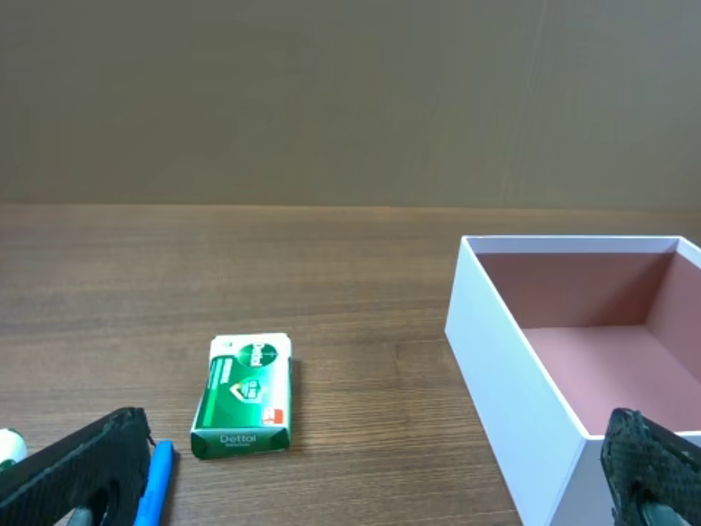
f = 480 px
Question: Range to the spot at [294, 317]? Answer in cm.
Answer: 41.6 centimeters

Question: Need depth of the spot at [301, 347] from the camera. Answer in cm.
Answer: 38.3 centimeters

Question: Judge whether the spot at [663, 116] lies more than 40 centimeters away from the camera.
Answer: yep

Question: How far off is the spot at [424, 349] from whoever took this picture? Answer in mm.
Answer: 383 millimeters

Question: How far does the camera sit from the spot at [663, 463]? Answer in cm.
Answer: 7.2 centimeters

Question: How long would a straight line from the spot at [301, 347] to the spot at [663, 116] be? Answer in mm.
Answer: 556 millimeters

